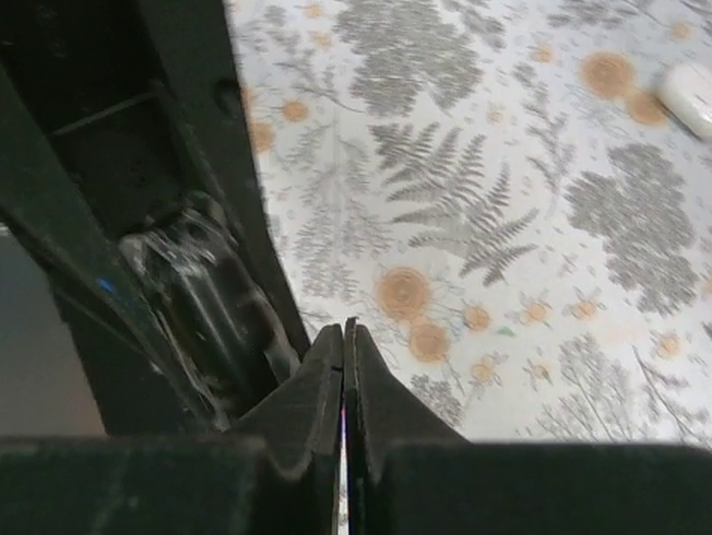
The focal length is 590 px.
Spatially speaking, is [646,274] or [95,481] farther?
[646,274]

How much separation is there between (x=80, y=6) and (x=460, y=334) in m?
0.346

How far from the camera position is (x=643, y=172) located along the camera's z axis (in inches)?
17.52

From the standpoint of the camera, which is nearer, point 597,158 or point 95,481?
point 95,481

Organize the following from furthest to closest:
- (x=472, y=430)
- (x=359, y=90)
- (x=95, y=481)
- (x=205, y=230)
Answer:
(x=359, y=90)
(x=472, y=430)
(x=205, y=230)
(x=95, y=481)

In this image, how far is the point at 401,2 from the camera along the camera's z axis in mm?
495

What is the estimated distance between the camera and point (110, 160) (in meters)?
0.172

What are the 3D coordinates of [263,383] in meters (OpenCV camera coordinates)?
(-0.023, 0.029, 0.148)

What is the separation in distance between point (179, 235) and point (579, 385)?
0.349 metres

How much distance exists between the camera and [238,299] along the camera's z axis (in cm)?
14.6

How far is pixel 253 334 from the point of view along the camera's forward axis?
0.146 meters

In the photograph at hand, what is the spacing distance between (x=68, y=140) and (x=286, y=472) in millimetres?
147

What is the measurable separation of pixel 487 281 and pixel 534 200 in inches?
2.86

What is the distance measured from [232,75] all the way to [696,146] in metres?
0.417

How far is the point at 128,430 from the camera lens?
441 millimetres

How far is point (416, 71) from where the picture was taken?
1.575 feet

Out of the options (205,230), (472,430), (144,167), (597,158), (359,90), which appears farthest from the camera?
(359,90)

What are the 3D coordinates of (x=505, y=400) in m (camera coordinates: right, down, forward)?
(0.106, 0.094, 0.420)

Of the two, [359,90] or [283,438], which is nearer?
[283,438]

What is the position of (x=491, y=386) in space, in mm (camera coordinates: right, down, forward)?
(97, 85, 423)

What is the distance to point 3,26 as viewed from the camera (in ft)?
0.424

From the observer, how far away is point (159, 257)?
14.6 cm

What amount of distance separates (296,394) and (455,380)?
1.127ft
